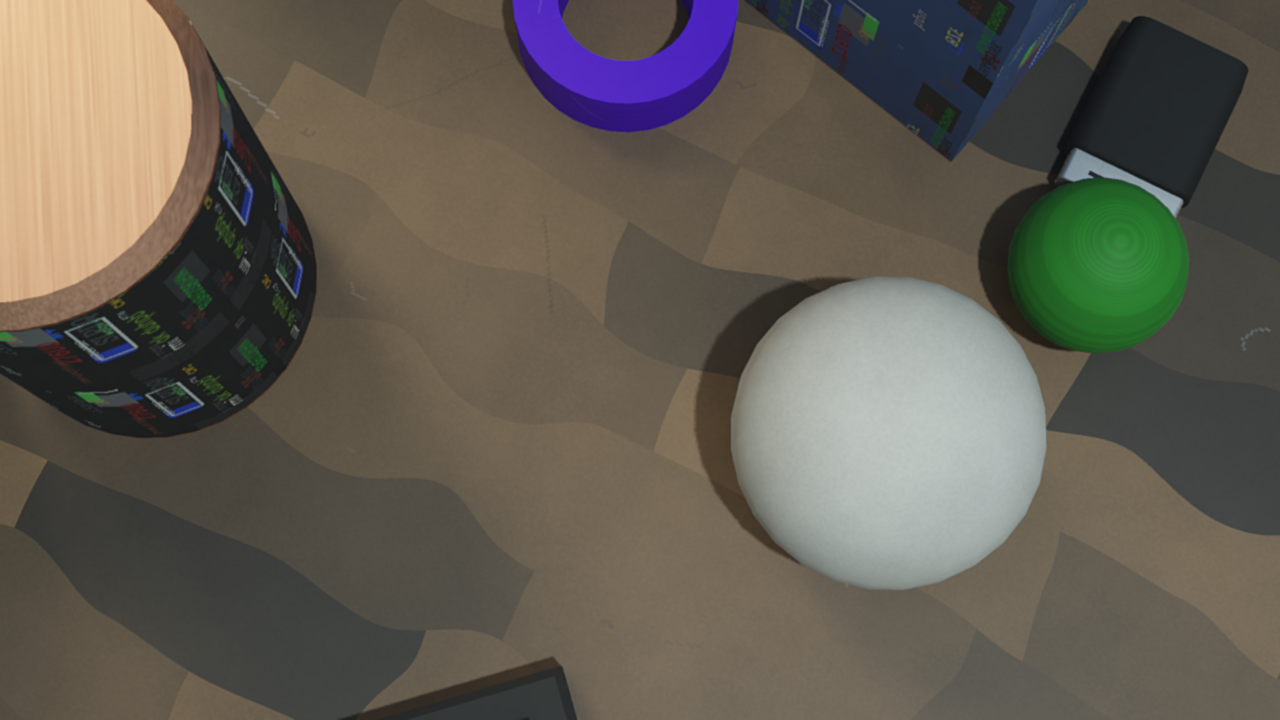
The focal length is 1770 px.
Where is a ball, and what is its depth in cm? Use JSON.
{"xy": [888, 433], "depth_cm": 34.4}
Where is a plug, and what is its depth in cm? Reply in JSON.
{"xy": [1155, 113], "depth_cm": 41.8}
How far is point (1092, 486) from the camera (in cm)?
40.9
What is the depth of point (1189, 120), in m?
0.42
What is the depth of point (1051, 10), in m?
0.37
